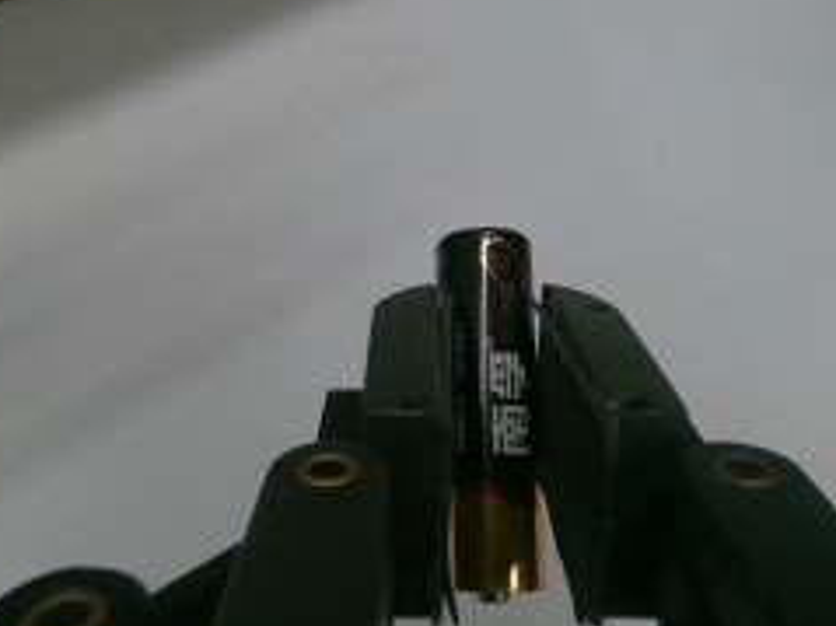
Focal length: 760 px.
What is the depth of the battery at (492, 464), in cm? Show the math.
Real size ≈ 4.3 cm
Edge pixels: (482, 228), (499, 598)
Size in pixels = √((499 - 482)² + (598 - 228)²) = 370 px
Depth = focal length × real size / size in pixels = 760 × 4.3 / 370 = 8.8 cm
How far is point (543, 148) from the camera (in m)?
0.212
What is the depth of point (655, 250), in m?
0.199
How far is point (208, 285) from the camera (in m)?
0.180
